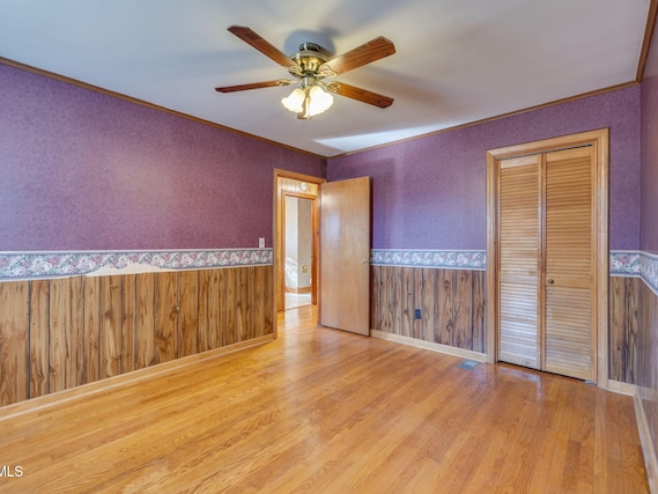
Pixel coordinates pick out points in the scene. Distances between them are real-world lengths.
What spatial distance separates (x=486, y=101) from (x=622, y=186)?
1.23m

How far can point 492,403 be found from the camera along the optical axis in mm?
2301

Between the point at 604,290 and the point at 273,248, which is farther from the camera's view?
the point at 273,248

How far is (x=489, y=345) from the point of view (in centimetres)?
306

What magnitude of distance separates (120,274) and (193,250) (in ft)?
2.10

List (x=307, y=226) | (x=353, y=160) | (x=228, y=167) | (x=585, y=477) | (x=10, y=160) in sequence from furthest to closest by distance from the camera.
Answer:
(x=307, y=226)
(x=353, y=160)
(x=228, y=167)
(x=10, y=160)
(x=585, y=477)

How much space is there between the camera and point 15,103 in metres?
2.21

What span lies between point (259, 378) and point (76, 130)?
2.41m

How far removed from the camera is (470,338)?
321 cm

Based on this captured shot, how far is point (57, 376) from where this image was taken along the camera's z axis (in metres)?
2.36

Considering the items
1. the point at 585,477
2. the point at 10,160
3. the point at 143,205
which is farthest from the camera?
the point at 143,205

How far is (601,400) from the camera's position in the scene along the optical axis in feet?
7.56

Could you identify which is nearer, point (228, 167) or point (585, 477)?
point (585, 477)

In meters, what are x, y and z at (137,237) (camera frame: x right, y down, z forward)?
(-1.64, -0.08, 2.76)

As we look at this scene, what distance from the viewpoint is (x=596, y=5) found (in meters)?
1.62

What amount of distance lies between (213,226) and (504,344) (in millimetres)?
3083

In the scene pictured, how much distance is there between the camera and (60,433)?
6.44ft

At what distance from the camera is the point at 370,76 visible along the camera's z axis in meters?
2.31

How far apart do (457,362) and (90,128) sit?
3747mm

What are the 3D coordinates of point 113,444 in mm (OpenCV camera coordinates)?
(-1223, 1126, 1839)

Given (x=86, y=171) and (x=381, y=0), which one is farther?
(x=86, y=171)

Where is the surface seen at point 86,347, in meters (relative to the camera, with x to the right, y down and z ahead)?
(-1.87, 0.78, 2.49)

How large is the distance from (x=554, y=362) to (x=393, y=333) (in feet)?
5.21
